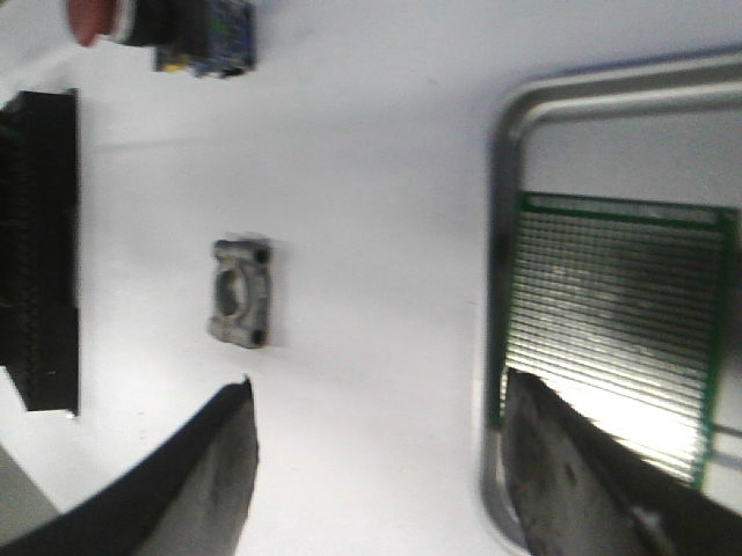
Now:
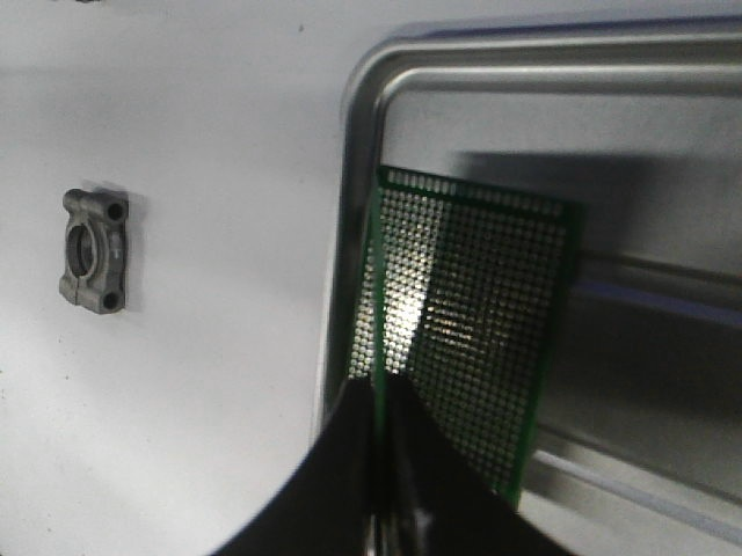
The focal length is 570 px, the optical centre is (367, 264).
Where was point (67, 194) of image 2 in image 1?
[215, 244]
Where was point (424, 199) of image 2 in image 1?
[572, 219]
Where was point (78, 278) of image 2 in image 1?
[226, 317]
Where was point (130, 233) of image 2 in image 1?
[273, 276]
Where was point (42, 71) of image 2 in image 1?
[182, 142]
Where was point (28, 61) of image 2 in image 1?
[169, 135]
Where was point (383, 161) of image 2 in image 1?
[525, 188]
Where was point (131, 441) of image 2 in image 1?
[280, 468]
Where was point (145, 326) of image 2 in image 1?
[290, 359]
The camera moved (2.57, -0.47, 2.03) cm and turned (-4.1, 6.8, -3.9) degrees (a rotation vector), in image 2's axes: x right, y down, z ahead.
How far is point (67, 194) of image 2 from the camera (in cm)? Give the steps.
Same point in image 1: (215, 244)
Lens distortion: small
Corrected for the turn = (215, 244) rotated by (4.1, -6.8, 3.9) degrees = (142, 188)
Shift in x = 142 − 67 = 75 px
Pixels from centre = 142 − 367 = -225 px
Depth = (focal length × move right − pixels from centre × move ahead) / shift = (570 × 2.57 − (-225) × 2.03) / 75 = (1464.9 − (-456.75)) / 75 = 1921.65 / 75 = 25.6 cm
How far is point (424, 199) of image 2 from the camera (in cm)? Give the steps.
Same point in image 1: (572, 219)
Lens distortion: small
Corrected for the turn = (572, 219) rotated by (4.1, -6.8, 3.9) degrees = (503, 191)
Shift in x = 503 − 424 = 79 px
Pixels from centre = 503 − 367 = 136 px
Depth = (focal length × move right − pixels from centre × move ahead) / shift = (570 × 2.57 − 136 × 2.03) / 79 = (1464.9 − 276.08) / 79 = 1188.82 / 79 = 15.0 cm
